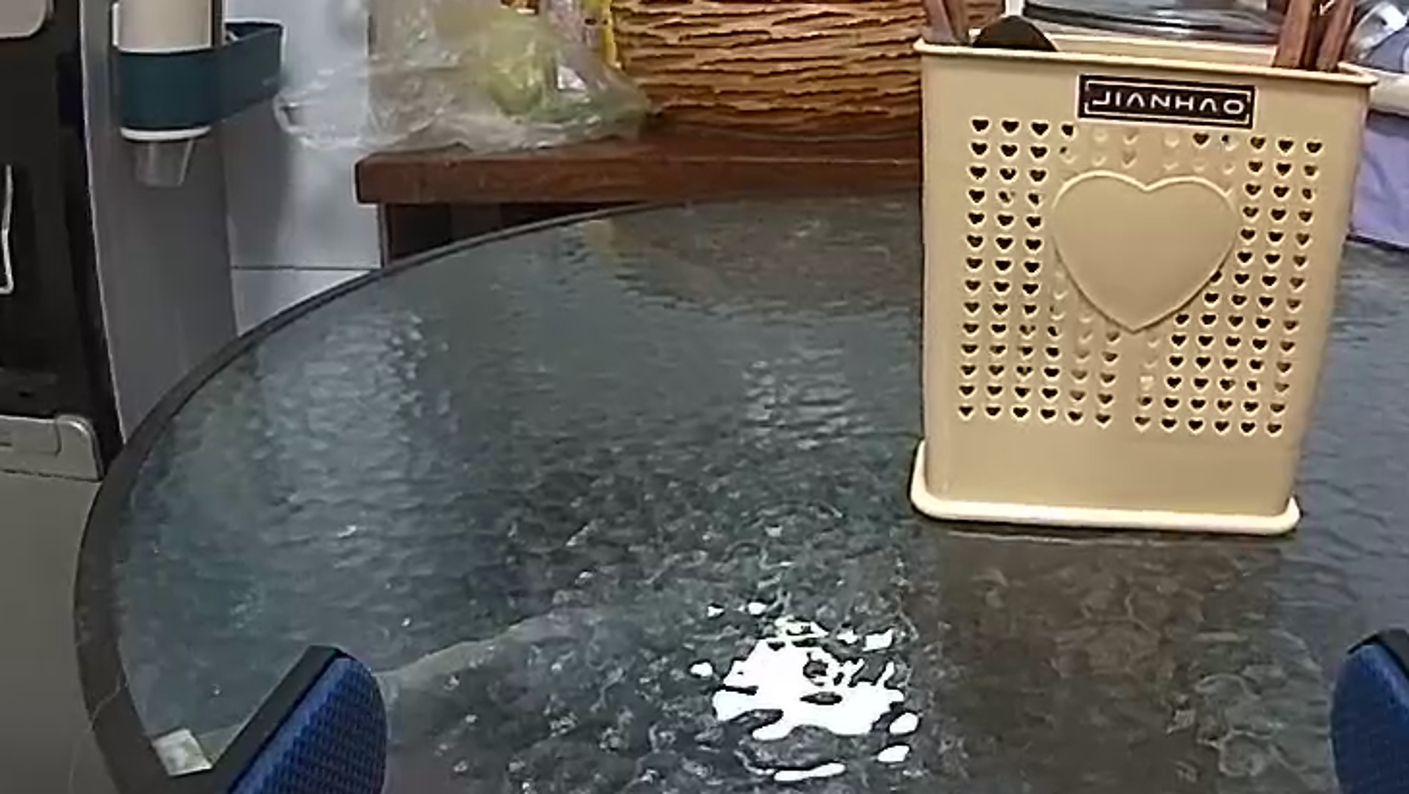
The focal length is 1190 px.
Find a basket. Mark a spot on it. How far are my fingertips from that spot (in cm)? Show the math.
Where the fingertips would meet: pixel (860, 616), depth ≈ 13.1 cm
Basket: pixel (1128, 223), depth ≈ 35.3 cm
Forward = object depth − fingertip depth = 35.3 − 13.1 = 22.2 cm
Right of the fingertips ≈ 8.1 cm
Down from the fingertips ≈ -6.0 cm
Distance = √(forward² + right² + down²) = √(22.2² + 8.1² + (-6.0)²) = 24.4 cm
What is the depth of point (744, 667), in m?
0.313
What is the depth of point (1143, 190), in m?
0.349
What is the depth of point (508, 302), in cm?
60.4
